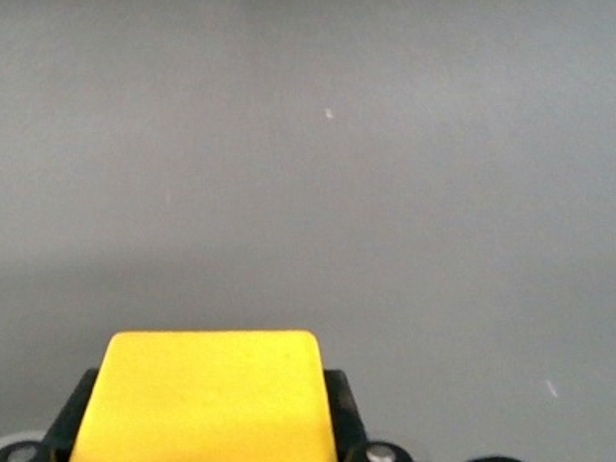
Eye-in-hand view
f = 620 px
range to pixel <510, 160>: 444 mm
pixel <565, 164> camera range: 446 mm
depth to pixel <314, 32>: 421 mm
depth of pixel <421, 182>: 445 mm
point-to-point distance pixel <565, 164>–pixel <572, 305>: 101 mm
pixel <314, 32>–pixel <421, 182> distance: 129 mm
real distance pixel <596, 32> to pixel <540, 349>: 226 mm
